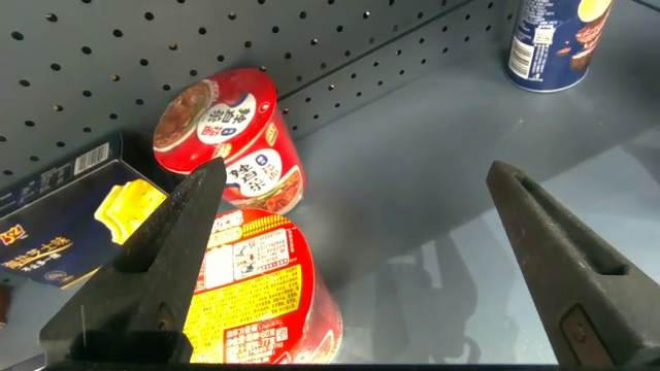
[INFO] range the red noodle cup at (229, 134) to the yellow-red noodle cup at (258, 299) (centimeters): 11.8
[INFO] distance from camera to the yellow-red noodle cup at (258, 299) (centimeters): 15.5
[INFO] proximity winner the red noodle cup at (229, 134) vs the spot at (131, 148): red noodle cup at (229, 134)
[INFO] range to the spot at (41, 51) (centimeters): 21.8
